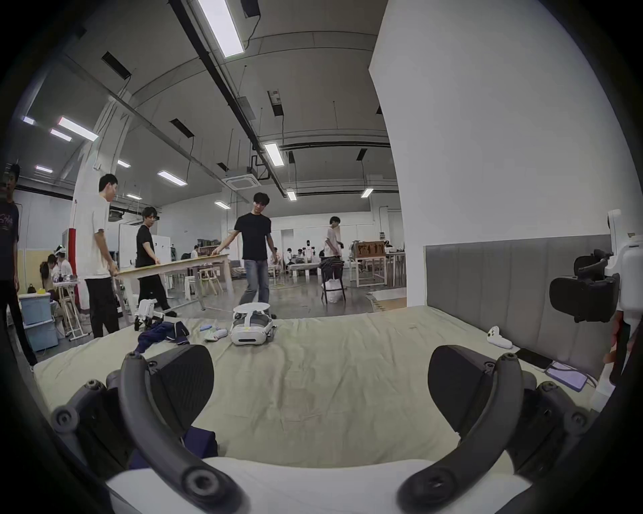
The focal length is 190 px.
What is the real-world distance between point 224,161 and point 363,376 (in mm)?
8404

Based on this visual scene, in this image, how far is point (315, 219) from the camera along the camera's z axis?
7.58 metres

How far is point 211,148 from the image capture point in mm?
5518

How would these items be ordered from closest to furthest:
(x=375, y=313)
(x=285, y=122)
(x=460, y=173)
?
(x=460, y=173) → (x=375, y=313) → (x=285, y=122)

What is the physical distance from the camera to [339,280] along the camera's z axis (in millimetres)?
3229

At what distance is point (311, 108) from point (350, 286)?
5.30 metres

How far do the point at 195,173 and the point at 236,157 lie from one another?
1893mm

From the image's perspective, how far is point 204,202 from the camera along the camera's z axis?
24.736 feet

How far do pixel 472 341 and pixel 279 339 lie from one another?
0.80 meters

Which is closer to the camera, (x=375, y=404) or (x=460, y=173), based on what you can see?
(x=375, y=404)

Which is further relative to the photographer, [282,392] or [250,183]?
[250,183]

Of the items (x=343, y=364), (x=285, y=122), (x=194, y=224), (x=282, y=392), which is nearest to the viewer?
(x=282, y=392)

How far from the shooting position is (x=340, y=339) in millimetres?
750

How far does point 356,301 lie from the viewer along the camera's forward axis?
3199 mm

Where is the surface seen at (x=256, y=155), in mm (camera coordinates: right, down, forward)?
(-1974, -3111, 5044)

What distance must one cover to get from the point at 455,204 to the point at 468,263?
1.073 ft

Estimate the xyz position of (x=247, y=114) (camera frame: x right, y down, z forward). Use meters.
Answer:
(-2.210, -4.308, 4.377)

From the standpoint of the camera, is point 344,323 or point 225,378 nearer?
point 225,378

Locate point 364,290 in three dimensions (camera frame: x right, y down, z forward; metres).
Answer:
(0.933, 0.705, 4.048)

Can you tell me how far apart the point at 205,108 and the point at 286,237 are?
5.45 meters

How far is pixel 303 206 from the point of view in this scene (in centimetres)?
770.3

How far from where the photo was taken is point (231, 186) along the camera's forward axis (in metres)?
5.45

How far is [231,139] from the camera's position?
17.443 feet
